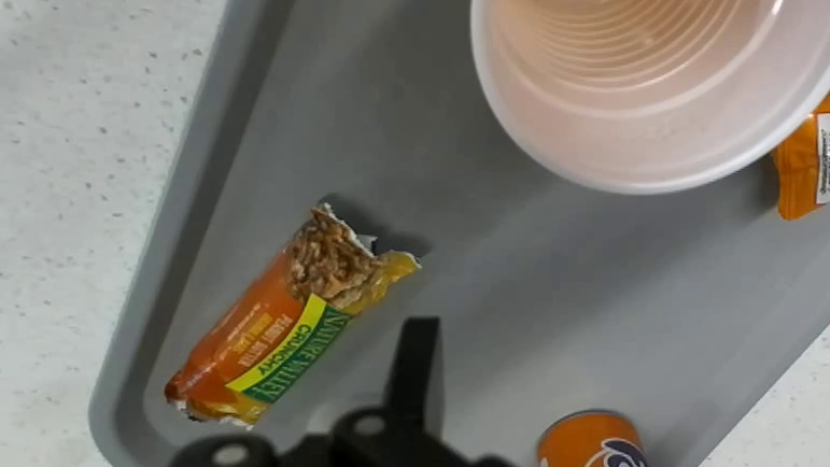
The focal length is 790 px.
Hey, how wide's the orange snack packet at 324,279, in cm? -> about 4.2 centimeters
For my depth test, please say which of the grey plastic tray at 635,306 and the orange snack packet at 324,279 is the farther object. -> the grey plastic tray
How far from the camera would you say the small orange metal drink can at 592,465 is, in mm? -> about 389 millimeters
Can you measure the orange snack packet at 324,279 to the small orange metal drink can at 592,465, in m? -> about 0.164 meters
